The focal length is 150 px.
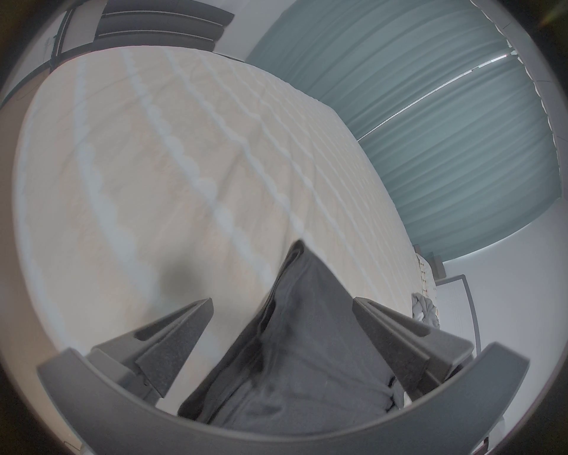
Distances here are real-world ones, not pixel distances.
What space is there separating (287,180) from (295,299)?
0.148 meters

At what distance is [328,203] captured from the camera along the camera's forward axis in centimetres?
26.0

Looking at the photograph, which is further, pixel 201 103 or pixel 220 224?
pixel 201 103

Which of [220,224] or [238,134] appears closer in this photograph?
[220,224]

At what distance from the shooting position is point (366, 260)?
29.2 centimetres

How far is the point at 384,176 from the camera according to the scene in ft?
4.144

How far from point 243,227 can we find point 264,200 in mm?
43

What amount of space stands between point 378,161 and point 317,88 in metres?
0.899

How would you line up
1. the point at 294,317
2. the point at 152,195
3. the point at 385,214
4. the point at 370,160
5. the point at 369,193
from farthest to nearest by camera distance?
the point at 370,160 → the point at 385,214 → the point at 369,193 → the point at 294,317 → the point at 152,195

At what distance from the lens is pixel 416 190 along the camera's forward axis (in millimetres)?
1160

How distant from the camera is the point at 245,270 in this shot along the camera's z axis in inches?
4.90

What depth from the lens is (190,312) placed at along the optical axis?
0.219ft

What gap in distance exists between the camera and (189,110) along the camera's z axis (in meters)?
0.136

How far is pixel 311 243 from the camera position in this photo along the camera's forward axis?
19.1 centimetres

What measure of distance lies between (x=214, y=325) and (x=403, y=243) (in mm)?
987

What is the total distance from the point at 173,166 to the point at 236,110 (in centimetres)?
15.3

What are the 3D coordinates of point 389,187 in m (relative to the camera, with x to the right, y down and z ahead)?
(1.036, -0.390, 1.293)

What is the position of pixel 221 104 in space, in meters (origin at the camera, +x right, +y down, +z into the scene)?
(-0.089, -0.177, 0.176)

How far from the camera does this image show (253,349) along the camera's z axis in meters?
0.096

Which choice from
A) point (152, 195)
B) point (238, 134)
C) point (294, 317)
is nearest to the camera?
point (152, 195)

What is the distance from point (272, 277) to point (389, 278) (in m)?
0.397

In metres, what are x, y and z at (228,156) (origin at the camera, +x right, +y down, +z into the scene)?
(-0.058, -0.077, 0.151)

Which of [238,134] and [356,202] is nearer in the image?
[238,134]
